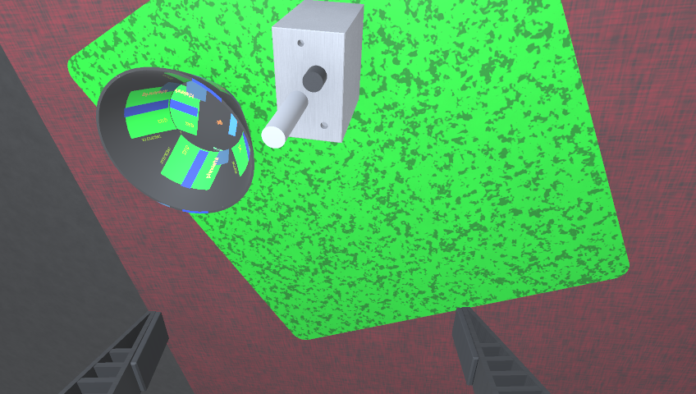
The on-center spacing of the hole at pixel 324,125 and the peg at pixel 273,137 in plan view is 1 in.
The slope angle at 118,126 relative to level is 65 degrees.
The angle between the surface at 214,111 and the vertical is 90 degrees.
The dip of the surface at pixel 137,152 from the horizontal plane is 64 degrees.
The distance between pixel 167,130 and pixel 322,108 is 7 in.
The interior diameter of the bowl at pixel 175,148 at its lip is 5 in.
